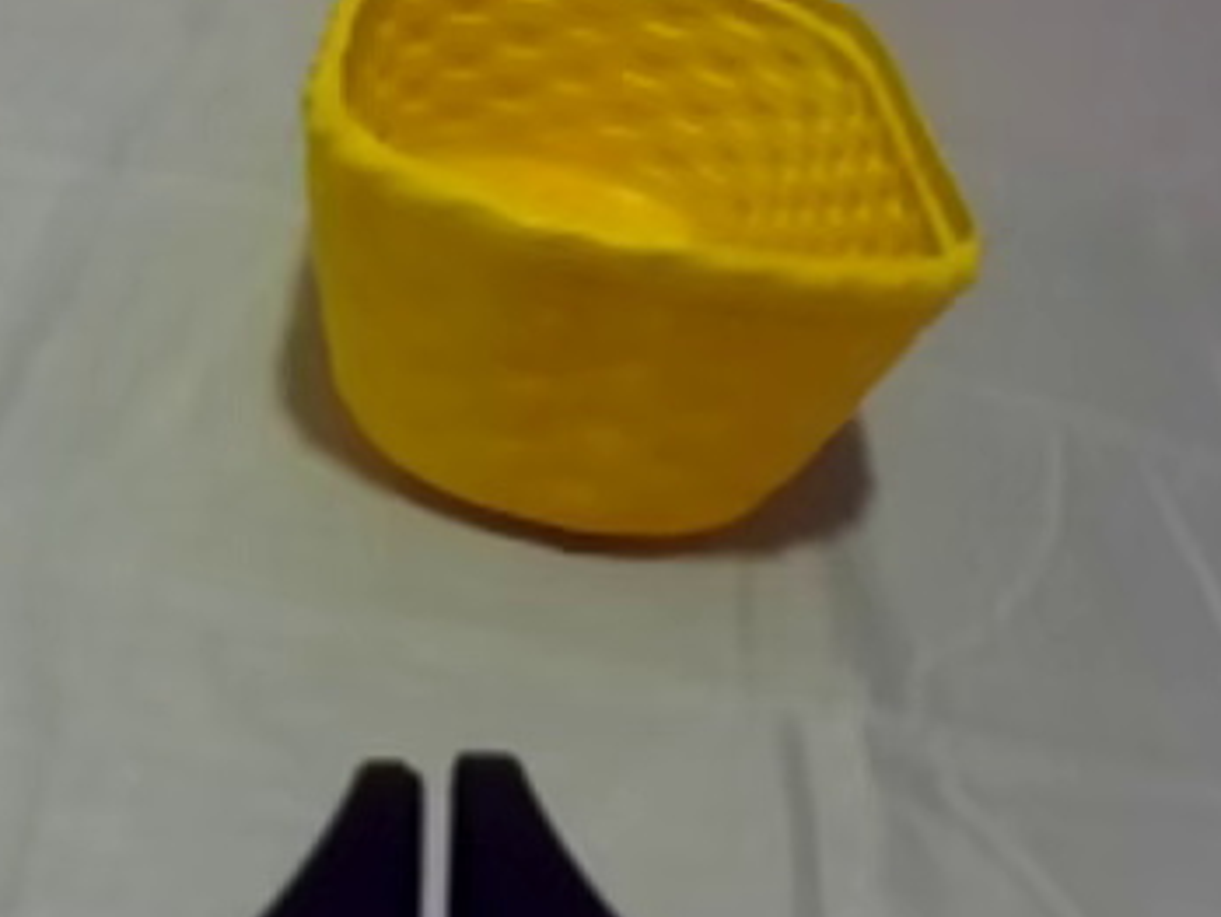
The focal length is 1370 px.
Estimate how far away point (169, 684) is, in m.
0.316
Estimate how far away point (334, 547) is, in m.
0.358
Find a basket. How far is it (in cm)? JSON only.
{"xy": [683, 295], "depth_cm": 30.1}
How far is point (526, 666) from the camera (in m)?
0.344
